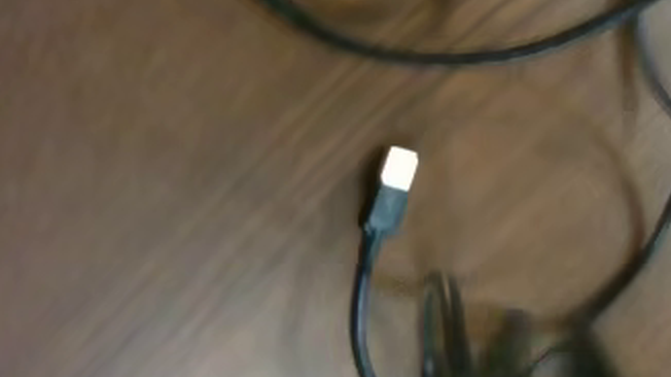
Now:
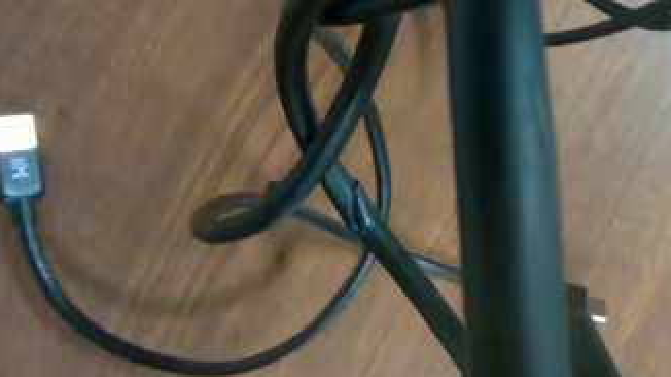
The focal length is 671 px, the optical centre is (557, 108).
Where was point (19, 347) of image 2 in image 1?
[177, 113]
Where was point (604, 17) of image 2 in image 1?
out of view
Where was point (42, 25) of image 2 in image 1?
out of view
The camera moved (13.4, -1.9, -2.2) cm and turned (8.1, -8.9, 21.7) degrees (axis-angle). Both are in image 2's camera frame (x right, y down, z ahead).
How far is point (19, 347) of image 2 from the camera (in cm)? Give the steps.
Same point in image 1: (177, 113)
Lens distortion: too large to triangulate
Estimated depth ≈ 26.1 cm
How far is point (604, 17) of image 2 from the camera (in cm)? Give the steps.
Same point in image 1: out of view, so can't triangulate
Estimated depth ≈ 31.5 cm
